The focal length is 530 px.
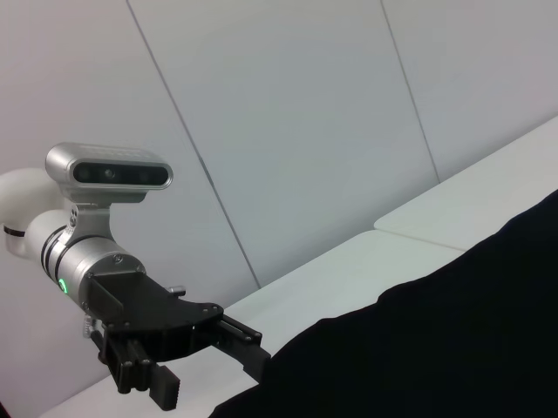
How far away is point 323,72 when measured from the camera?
34.02 inches

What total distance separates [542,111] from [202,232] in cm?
69.0

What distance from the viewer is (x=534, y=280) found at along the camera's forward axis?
546mm

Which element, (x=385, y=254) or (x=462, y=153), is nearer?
(x=385, y=254)

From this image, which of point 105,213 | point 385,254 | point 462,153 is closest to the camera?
point 105,213

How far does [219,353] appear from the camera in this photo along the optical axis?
691mm

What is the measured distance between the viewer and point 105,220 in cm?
49.1

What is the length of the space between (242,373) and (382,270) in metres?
0.23

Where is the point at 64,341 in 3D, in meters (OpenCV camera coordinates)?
(-0.326, 0.195, 0.789)

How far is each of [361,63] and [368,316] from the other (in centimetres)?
45.8

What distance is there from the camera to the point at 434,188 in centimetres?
93.4

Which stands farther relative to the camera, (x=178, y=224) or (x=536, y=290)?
(x=178, y=224)

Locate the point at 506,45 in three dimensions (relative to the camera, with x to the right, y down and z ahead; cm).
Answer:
(40.3, -29.9, 96.7)

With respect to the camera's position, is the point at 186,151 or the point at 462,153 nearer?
the point at 186,151

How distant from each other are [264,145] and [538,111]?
1.811ft

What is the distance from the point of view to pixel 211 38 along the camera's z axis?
2.611 ft

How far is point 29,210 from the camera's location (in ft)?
1.74

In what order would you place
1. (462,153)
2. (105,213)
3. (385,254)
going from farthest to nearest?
(462,153)
(385,254)
(105,213)

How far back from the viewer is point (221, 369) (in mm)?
649

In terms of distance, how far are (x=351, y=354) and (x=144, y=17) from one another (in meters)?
0.55

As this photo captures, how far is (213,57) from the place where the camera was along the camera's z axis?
2.631ft

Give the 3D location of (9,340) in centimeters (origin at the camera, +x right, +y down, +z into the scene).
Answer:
(-39.4, 18.6, 76.2)

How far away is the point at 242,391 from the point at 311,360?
0.09 metres
